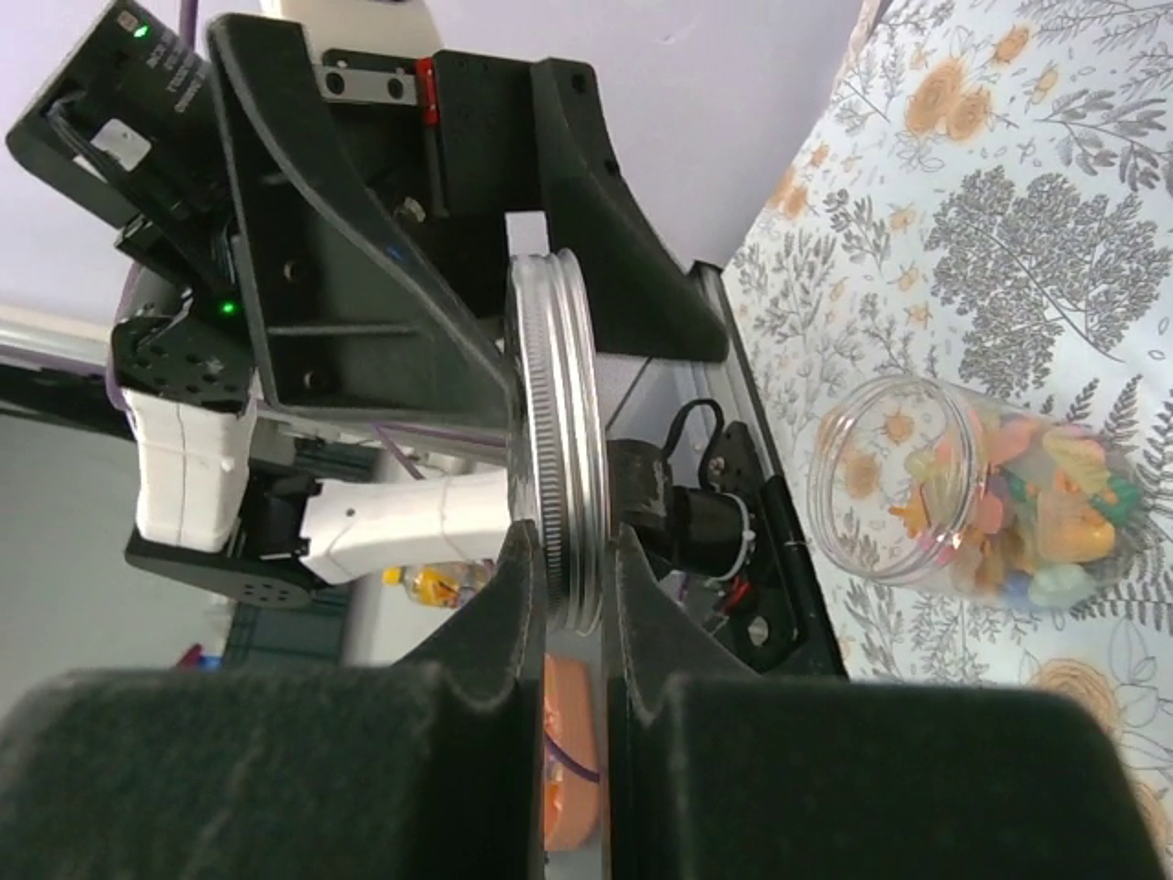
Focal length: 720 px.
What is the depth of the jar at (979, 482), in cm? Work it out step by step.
Actual size: about 8.4 cm
Edges: (959, 594), (994, 401)
Size in pixels = sqrt((994 - 959)^2 + (594 - 401)^2) = 196 px
Distance from the camera = focal length * actual size / size in pixels = 720 * 8.4 / 196 = 30.9 cm
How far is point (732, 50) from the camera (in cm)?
57.7
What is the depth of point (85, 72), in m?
0.223
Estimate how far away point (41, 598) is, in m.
2.357
